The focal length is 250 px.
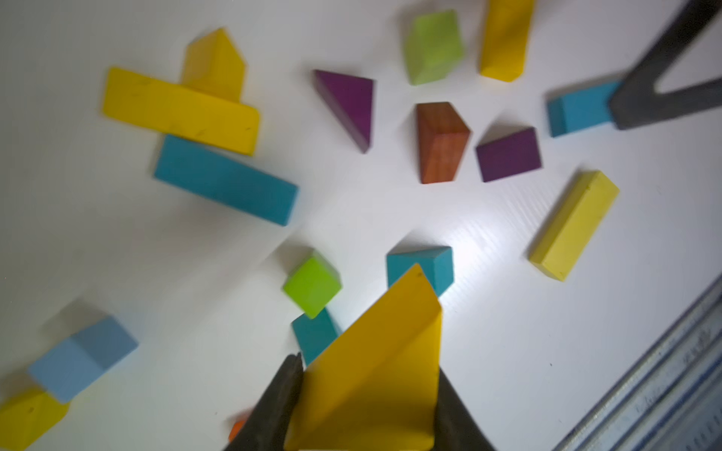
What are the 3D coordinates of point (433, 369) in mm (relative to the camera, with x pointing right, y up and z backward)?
(21, -38, -71)

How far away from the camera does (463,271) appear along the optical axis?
0.215 m

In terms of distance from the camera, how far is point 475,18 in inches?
7.74

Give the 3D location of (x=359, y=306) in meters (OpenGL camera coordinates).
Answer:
(0.000, -0.062, -0.205)

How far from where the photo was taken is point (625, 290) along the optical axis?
239 millimetres

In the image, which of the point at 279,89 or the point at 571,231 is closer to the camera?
the point at 279,89

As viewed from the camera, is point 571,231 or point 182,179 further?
point 571,231

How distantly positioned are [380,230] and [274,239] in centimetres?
8.2

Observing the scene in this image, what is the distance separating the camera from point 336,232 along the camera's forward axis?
0.197 meters

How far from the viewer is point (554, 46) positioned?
20.8 cm

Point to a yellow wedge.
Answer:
(375, 352)

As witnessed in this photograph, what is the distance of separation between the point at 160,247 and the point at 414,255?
18.6 centimetres

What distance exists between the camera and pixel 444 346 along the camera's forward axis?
0.714ft

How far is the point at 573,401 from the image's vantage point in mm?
241

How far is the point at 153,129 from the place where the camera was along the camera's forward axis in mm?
166

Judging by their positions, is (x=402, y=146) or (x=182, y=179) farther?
(x=402, y=146)

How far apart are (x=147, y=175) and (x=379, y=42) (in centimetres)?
19.0

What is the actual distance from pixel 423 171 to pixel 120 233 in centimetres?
22.3
